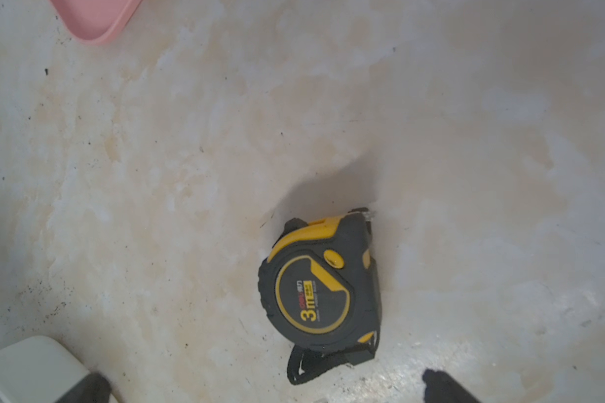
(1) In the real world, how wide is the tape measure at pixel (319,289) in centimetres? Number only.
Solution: 6.0
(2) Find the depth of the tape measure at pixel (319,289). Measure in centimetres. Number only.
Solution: 16.5
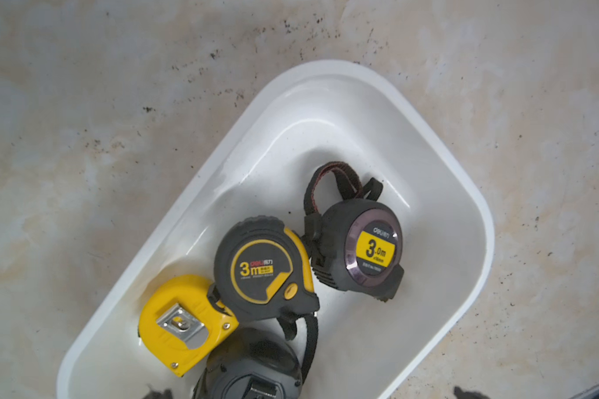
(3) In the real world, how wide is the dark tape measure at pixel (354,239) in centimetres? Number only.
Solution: 6.1
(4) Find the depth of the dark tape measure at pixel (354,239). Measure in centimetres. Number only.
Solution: 17.9
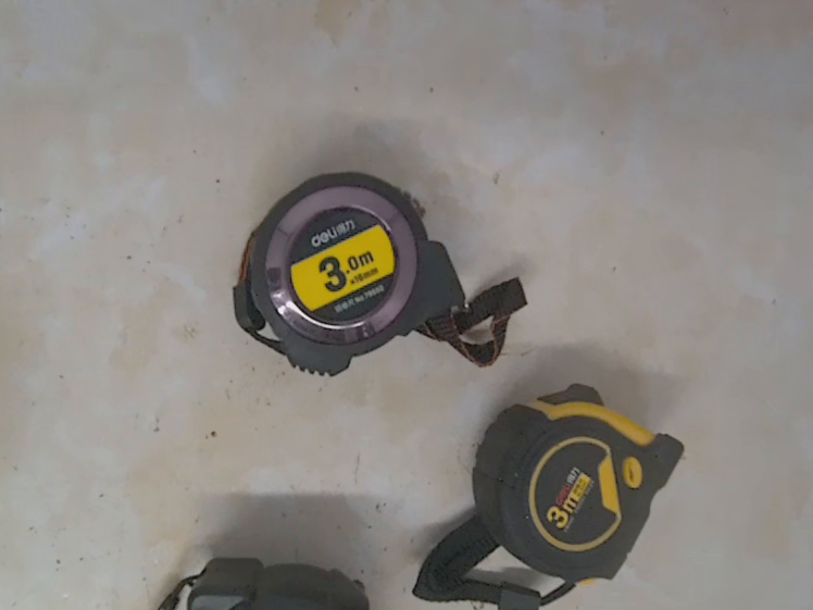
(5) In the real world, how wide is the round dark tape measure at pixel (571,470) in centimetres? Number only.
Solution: 6.1
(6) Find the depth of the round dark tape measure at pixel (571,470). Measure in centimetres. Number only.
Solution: 25.7
